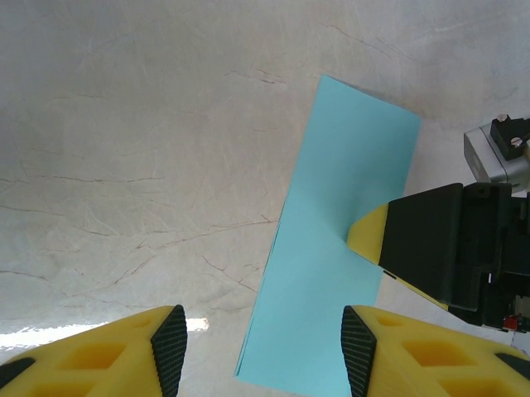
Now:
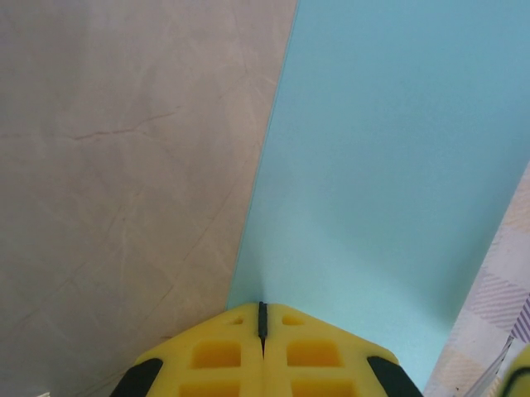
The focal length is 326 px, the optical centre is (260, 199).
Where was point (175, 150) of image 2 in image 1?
[276, 140]
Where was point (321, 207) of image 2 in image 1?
[324, 179]
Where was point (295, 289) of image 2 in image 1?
[312, 217]
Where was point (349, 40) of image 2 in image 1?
[334, 114]
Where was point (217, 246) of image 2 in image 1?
[284, 182]
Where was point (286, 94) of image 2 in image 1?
[311, 129]
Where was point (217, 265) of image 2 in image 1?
[283, 191]
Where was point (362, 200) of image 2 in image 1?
[343, 183]
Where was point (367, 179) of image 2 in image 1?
[345, 173]
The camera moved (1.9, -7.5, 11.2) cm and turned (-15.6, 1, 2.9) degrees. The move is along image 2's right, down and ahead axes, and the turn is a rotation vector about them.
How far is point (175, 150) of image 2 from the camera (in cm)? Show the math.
Same point in image 1: (276, 140)
Lens distortion: small
Without the rotation = (276, 140) rotated by (15.6, -1, -2.9) degrees = (266, 40)
Disparity in y = 40 − 150 = -110 px
Pixels from centre = 40 − 199 = -159 px
Depth = (focal length × move down − pixels from centre × move ahead) ÷ disparity = (326 × (-7.5) − (-159) × 11.2) ÷ (-110) = (-2445 − (-1780.8)) ÷ (-110) = -664.2 ÷ (-110) = 6.0 cm
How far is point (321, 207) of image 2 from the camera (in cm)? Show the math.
Same point in image 1: (324, 179)
Lens distortion: small
Without the rotation = (324, 179) rotated by (15.6, -1, -2.9) degrees = (318, 83)
Disparity in y = 83 − 207 = -124 px
Pixels from centre = 83 − 199 = -116 px
Depth = (focal length × move down − pixels from centre × move ahead) ÷ disparity = (326 × (-7.5) − (-116) × 11.2) ÷ (-124) = (-2445 − (-1299.2)) ÷ (-124) = -1145.8 ÷ (-124) = 9.2 cm
